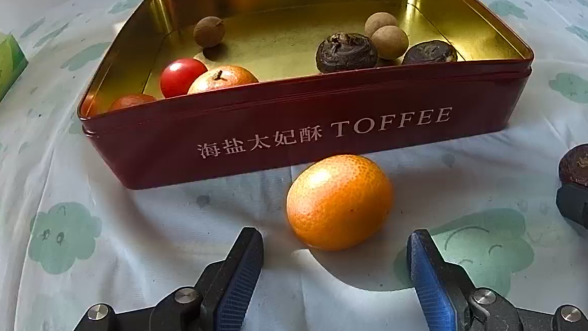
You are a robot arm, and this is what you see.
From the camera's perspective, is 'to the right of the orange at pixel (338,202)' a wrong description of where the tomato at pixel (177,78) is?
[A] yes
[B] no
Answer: A
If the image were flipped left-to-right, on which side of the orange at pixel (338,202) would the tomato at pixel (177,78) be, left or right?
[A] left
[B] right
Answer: B
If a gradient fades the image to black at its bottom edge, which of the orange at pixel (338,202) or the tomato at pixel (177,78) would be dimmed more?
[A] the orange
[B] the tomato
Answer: A
